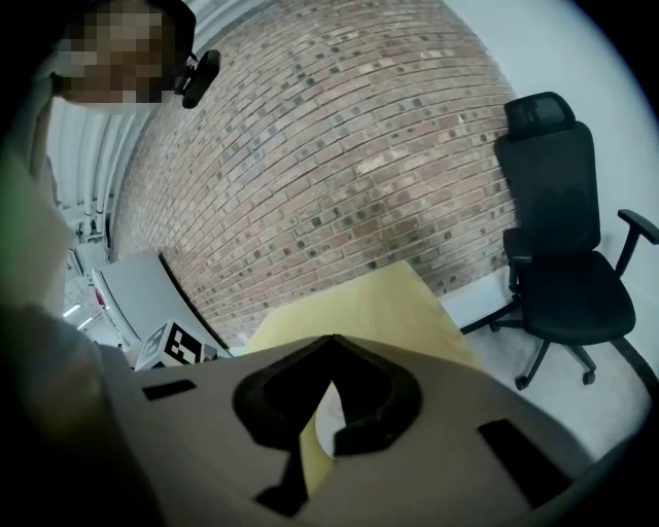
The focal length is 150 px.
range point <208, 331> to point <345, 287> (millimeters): 1477
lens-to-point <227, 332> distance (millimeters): 1124
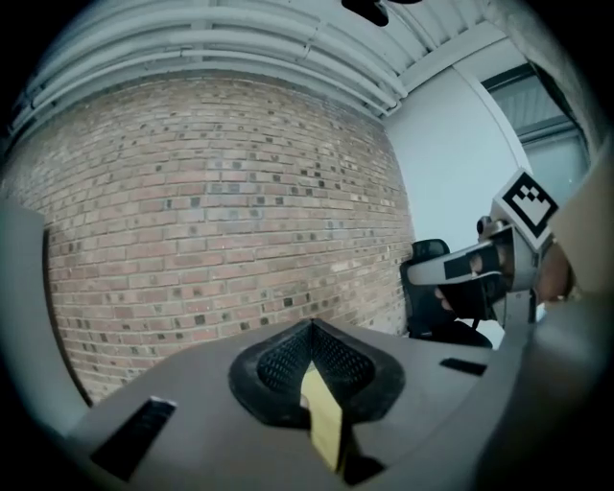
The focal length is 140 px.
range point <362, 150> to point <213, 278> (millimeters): 1320
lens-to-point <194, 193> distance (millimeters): 487
